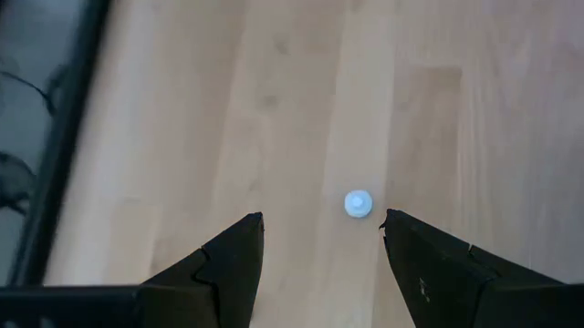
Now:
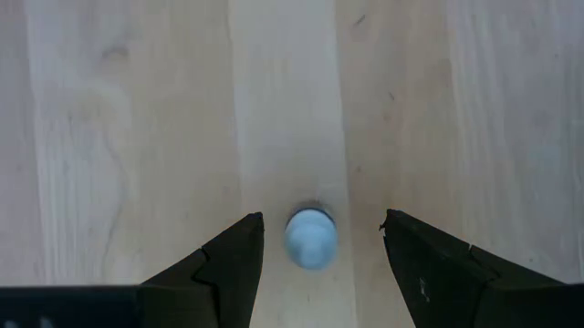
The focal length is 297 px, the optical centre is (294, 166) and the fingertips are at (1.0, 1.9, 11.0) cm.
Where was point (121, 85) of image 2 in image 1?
[271, 118]
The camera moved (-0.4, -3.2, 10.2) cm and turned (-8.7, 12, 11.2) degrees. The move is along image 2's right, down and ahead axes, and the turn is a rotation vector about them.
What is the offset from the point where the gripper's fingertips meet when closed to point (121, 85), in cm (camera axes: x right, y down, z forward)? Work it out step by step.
Match in image 1: (271, 118)
Lens distortion: small
Corrected for the turn = (271, 118) rotated by (8.7, -12, -11.2) degrees = (190, 79)
Parallax in x = 190 - 121 = 69 px
Pixels from centre = 190 - 294 = -104 px
Depth = (focal length * move right - pixels from centre * move ahead) / parallax = (297 * (-0.4) - (-104) * 10.2) / 69 = (-118.8 - (-1060.8)) / 69 = 942 / 69 = 13.7 cm
Right of the camera = (x - centre x) * depth / focal length = (121 - 294) * 13.7 / 297 = -8.0 cm
Down from the camera = (y - centre y) * depth / focal length = (85 - 166) * 13.7 / 297 = -3.7 cm
From the fingertips = (right, down, depth) - fingertips = (-8.0, -3.7, 13.7) - (1.0, 1.9, 11.0) = (-9.0, -5.6, 2.7) cm
Is that point where the fingertips would close? no
